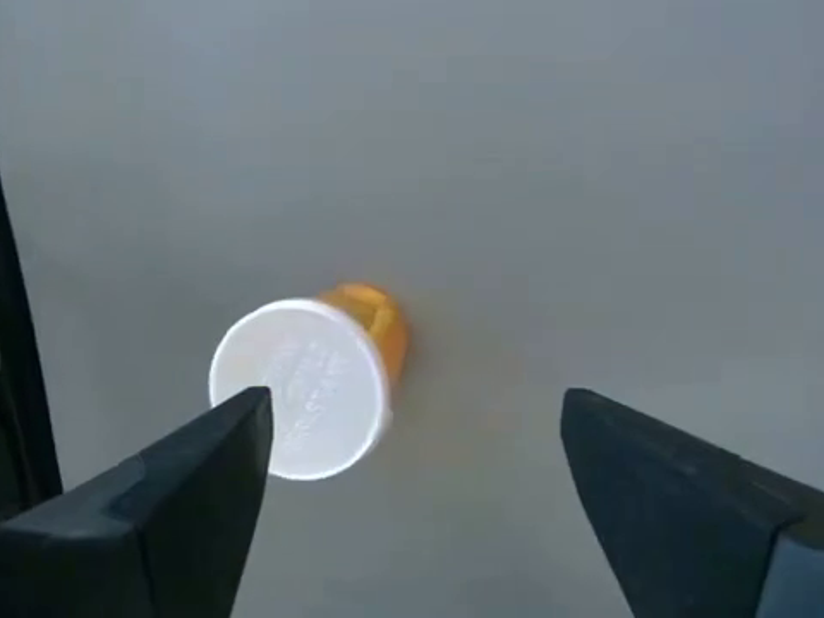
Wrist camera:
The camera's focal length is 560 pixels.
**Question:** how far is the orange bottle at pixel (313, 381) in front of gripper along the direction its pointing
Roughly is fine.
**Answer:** About 0.03 m along the axis.

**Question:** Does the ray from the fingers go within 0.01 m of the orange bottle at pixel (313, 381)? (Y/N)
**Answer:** N.

